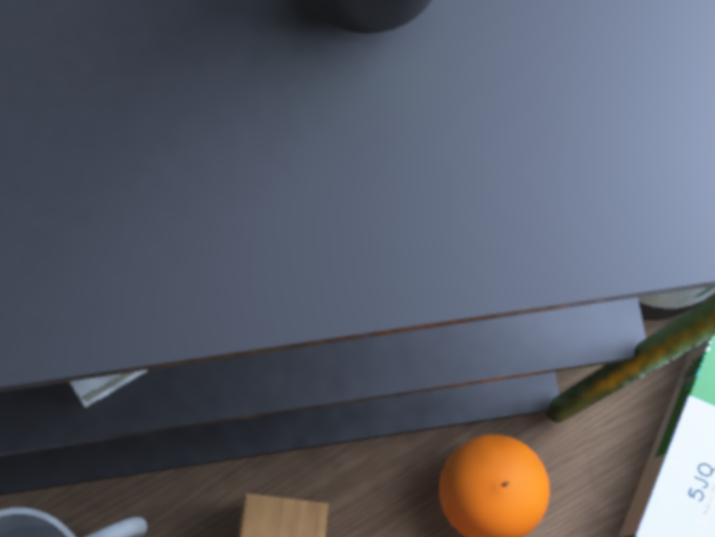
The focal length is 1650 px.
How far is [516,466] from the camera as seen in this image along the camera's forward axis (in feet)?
3.047

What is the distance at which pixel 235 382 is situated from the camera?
30.70 inches

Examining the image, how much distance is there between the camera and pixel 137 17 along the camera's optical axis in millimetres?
618

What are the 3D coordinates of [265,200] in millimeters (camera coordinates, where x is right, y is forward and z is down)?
(-34, 607, -25)

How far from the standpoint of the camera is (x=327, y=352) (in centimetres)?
78.8

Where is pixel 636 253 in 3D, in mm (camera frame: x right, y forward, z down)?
(103, 618, -5)

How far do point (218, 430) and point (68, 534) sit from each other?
5.40 inches

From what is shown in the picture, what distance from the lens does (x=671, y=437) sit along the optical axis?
3.158 feet

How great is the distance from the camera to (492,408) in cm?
98.1

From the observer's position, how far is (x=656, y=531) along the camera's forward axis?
3.099ft

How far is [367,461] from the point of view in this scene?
3.206 ft

